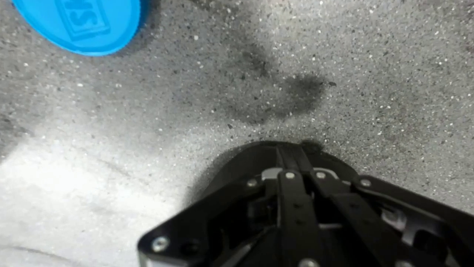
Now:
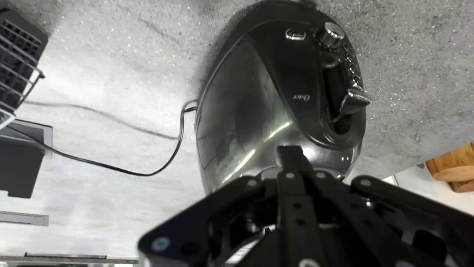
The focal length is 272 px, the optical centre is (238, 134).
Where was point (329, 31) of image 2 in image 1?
hidden
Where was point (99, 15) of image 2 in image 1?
[48, 155]
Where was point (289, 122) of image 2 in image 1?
out of view
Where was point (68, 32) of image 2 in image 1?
[9, 171]
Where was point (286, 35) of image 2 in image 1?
hidden
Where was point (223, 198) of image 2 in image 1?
on the gripper
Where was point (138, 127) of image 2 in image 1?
out of view
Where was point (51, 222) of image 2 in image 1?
out of view
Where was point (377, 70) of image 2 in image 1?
hidden
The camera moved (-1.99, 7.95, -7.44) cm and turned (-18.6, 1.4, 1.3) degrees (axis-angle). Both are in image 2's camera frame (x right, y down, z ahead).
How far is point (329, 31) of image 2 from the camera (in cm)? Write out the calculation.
Match in image 1: hidden, so can't triangulate
Estimated depth ≈ 26.6 cm
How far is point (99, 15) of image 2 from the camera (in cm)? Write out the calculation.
Match in image 1: (48, 155)
Lens distortion: small
Without the rotation = (48, 155) rotated by (18.6, -1.4, -1.3) degrees = (32, 69)
Shift in x = 32 - 99 = -67 px
Pixels from centre = 32 - 238 = -206 px
Depth = (focal length * move right - pixels from centre * move ahead) / shift = (272 * (-1.99) - (-206) * (-7.44)) / (-67) = (-541.28 - 1532.64) / (-67) = -2073.92 / (-67) = 31.0 cm
